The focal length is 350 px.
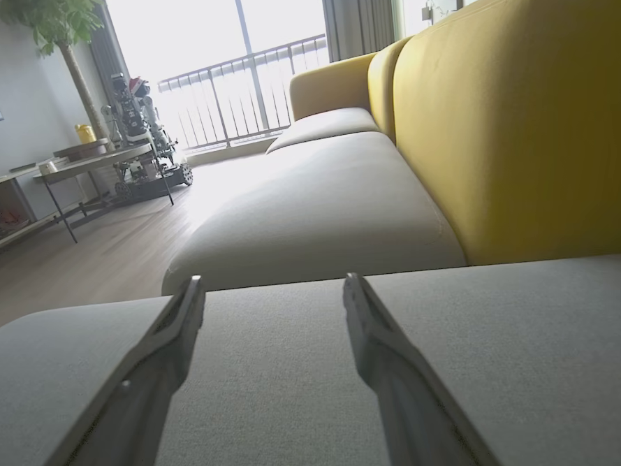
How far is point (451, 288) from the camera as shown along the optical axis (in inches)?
15.19

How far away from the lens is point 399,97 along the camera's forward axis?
125.2cm

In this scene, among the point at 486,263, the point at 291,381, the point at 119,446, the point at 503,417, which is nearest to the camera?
the point at 119,446

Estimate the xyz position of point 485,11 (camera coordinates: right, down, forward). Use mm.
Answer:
(246, -312, 509)

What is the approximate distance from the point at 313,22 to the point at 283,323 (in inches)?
136.28

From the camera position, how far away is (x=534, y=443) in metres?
0.220

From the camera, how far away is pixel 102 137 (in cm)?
295.8

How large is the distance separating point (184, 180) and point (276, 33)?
168.8 cm

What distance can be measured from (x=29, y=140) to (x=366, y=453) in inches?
132.62

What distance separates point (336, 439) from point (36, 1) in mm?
3908

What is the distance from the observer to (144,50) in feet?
11.109

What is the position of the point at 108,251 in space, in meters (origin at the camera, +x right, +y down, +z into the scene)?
(-1.104, 0.106, 1.789)

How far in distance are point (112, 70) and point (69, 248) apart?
225.9 cm

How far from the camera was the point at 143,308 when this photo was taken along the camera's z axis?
46.4cm

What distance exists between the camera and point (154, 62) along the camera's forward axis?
343.8 cm

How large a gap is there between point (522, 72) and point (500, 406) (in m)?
0.387

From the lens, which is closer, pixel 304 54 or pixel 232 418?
pixel 232 418

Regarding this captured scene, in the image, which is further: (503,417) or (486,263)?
(486,263)

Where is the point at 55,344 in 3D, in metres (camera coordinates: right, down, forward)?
(-0.329, 0.146, 0.412)

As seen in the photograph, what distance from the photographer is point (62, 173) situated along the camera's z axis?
1.997m

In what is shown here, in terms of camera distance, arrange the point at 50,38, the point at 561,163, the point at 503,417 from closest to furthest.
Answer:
the point at 503,417 < the point at 561,163 < the point at 50,38

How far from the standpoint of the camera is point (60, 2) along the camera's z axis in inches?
104.69

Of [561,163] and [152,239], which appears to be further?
[152,239]
